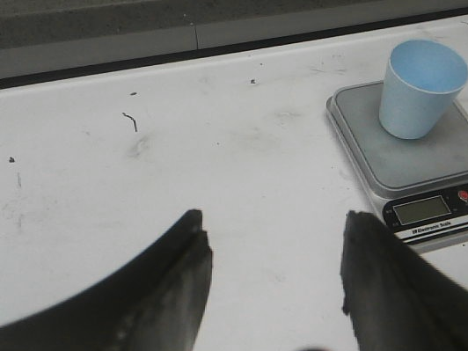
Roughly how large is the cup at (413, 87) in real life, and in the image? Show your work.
Real size ≈ 9.9 cm
Edge pixels: (384, 127), (445, 45)
Size in pixels = √((445 - 384)² + (127 - 45)²) = 102 px
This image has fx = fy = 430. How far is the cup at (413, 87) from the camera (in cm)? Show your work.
Depth = focal length × real size / size in pixels = 430 × 9.9 / 102 = 41.7 cm
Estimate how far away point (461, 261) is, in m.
0.416
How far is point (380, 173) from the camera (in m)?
0.430
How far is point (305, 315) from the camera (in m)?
0.375
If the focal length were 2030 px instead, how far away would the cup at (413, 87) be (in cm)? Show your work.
Depth = focal length × real size / size in pixels = 2030 × 9.9 / 102 = 197.0 cm
